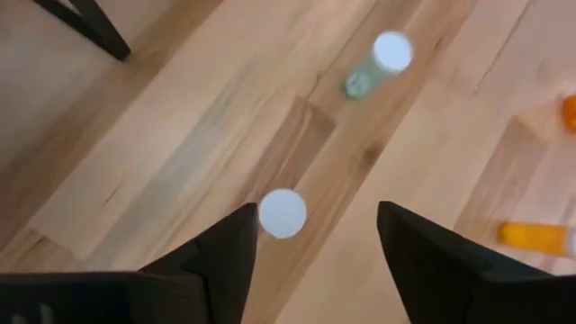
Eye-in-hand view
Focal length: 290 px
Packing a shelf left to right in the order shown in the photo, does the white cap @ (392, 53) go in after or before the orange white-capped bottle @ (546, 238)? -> before
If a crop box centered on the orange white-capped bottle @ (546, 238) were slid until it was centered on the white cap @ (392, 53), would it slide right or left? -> left
